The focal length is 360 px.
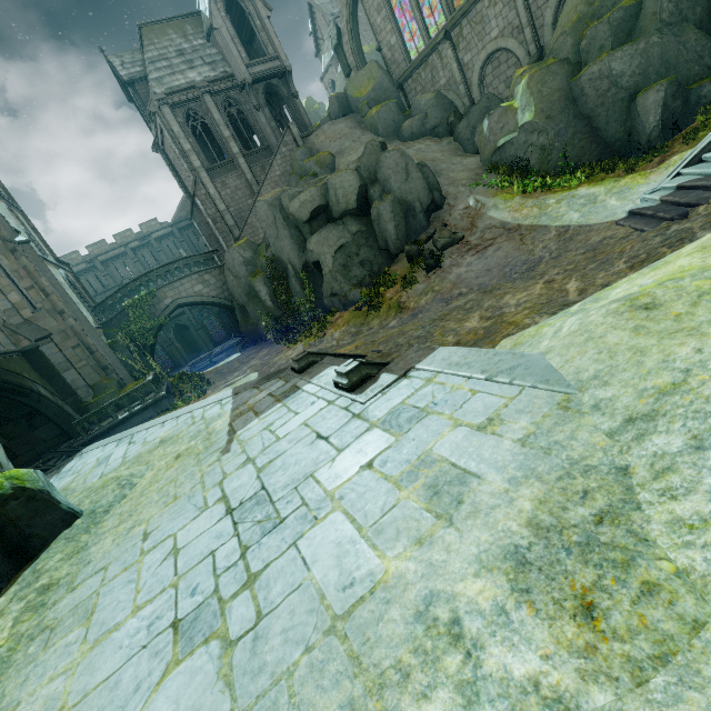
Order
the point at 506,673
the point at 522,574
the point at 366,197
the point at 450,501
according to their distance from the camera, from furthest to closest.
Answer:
the point at 366,197
the point at 450,501
the point at 522,574
the point at 506,673

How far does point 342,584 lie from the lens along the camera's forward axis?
295cm

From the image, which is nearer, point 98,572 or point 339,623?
point 339,623

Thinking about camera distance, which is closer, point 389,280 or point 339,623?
point 339,623

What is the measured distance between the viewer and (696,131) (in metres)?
12.4

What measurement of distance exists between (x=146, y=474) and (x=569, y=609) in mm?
8335

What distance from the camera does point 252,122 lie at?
2941 cm

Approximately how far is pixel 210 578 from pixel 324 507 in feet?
4.60

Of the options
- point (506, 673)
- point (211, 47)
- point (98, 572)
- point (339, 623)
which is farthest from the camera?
point (211, 47)

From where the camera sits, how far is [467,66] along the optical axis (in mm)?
22422

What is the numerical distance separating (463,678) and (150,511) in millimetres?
5778

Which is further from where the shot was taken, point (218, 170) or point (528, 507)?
point (218, 170)

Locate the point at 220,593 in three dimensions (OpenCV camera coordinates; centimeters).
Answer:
(-134, 236, 352)

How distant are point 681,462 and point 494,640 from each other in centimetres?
171

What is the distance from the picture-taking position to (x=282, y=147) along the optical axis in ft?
92.0

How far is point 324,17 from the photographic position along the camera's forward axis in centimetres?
5641

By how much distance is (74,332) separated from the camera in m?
19.9

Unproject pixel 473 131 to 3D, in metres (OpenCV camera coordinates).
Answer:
(6.90, -13.05, 20.72)

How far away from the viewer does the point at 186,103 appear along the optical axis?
2709cm

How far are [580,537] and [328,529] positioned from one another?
223 cm

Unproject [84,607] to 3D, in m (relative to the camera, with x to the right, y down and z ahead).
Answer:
(-3.37, 3.13, 4.43)

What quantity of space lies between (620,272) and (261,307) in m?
21.0

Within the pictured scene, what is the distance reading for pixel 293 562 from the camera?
3.43m
